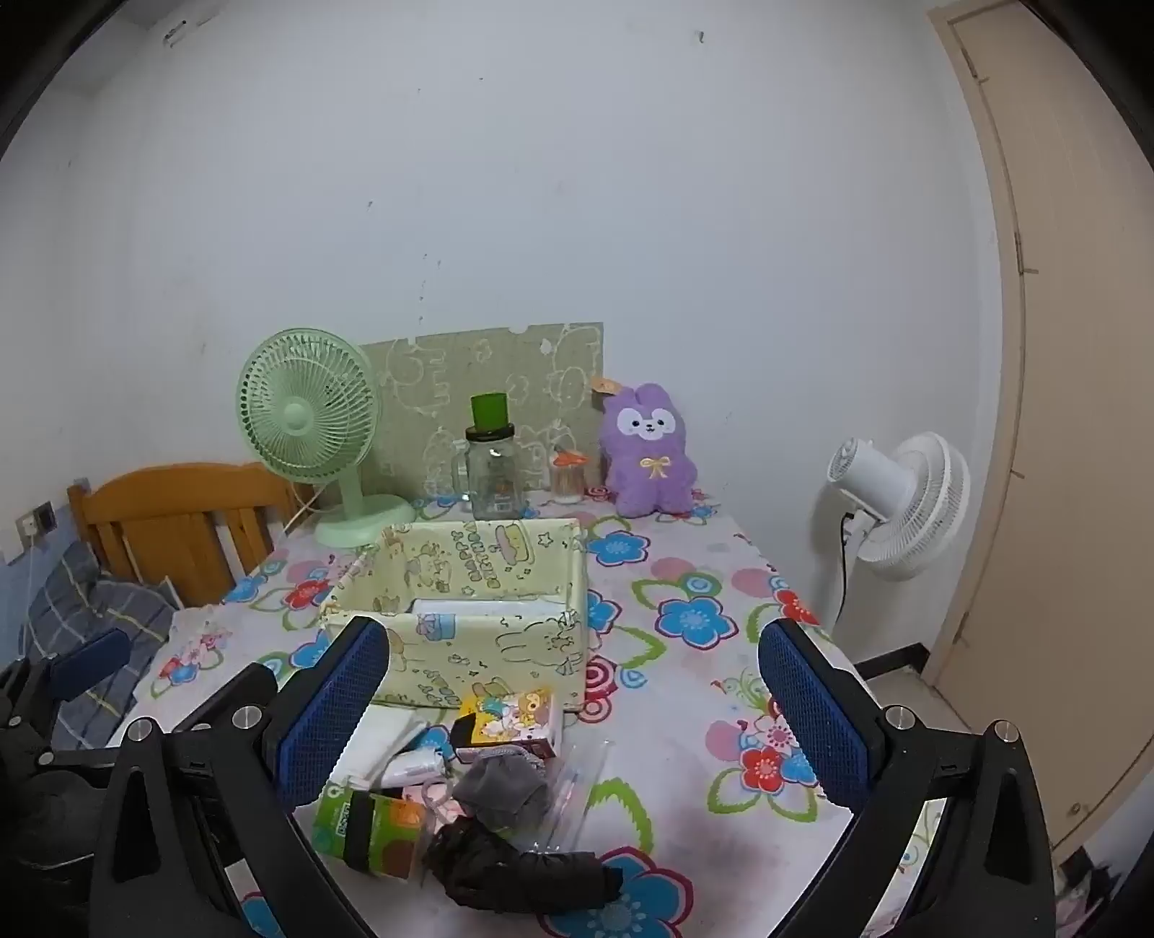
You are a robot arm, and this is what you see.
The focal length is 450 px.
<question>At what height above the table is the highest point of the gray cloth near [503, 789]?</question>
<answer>4.9 cm.</answer>
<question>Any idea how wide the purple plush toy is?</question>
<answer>11.8 cm.</answer>
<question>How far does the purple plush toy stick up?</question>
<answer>15.3 cm.</answer>
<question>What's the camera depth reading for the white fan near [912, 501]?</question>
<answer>60.1 cm.</answer>
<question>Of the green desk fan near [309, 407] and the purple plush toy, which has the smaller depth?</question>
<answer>The green desk fan.</answer>
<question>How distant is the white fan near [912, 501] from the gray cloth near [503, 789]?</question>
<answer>75.4 cm.</answer>
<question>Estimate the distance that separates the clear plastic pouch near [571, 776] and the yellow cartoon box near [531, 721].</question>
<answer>4.7 cm.</answer>
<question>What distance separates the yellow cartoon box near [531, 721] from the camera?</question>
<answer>26.9 cm.</answer>
